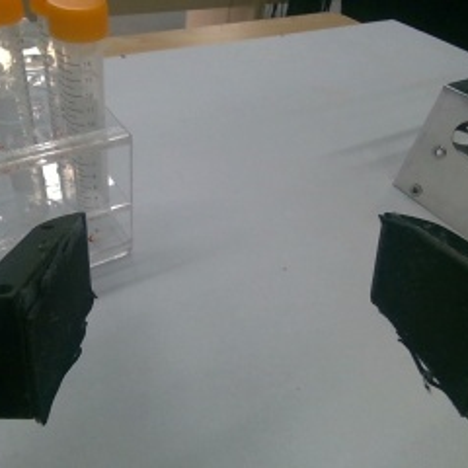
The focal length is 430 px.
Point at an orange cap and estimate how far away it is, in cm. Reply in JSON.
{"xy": [73, 22], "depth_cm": 14.2}
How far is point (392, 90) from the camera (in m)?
0.406
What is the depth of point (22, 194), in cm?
17.6
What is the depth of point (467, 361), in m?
0.072
